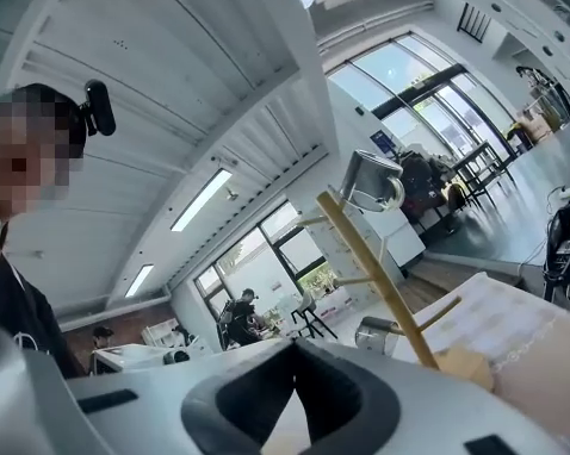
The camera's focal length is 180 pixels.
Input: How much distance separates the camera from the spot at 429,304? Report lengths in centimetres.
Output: Approximately 131.5 cm.
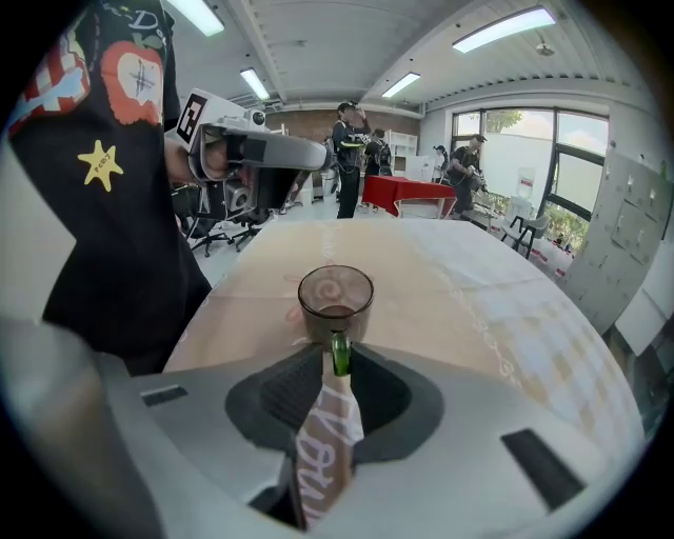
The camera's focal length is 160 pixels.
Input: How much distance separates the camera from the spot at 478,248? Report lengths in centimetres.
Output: Approximately 26.1 cm.
